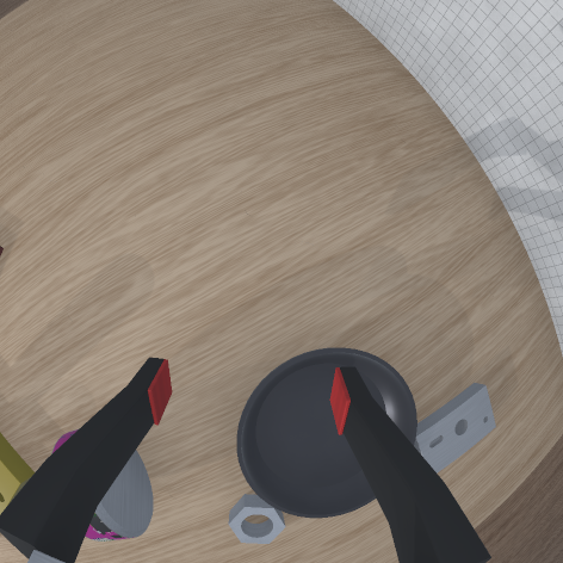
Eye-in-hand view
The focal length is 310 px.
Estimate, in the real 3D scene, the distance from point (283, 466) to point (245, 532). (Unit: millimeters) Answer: 65
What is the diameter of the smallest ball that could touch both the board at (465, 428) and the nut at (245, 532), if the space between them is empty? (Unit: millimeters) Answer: 124
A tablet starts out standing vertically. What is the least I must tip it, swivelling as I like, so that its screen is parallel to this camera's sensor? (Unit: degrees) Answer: 80
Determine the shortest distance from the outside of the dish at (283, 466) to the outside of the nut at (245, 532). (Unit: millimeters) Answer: 5
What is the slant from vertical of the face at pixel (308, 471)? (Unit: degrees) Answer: 90
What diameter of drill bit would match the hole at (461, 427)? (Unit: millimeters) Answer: 15
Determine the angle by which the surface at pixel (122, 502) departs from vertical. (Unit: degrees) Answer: 0
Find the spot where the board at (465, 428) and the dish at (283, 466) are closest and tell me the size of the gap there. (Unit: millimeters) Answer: 9
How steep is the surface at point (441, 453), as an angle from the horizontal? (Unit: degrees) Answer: 0
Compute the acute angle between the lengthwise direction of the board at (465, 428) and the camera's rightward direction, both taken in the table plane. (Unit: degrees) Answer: 25
